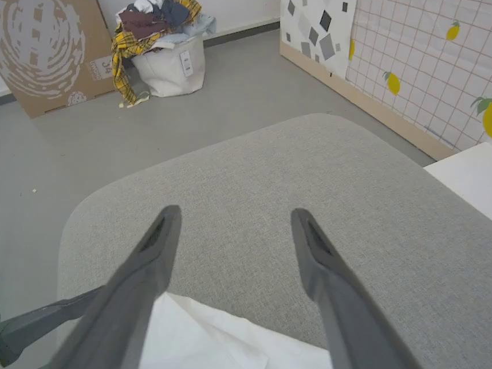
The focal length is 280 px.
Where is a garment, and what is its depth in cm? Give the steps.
Location: (140, 22)
Edge pixels: (123, 28), (154, 16)
Size in the image = √((154 − 123)² + (28 − 16)²) = 33 px
Physical size ≈ 14.9 cm
Distance from the camera = focal length × physical size / size in the image = 280 × 14.9 / 33 = 126.4 cm
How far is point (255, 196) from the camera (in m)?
0.37
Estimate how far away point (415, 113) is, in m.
0.90
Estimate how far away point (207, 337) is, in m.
0.24
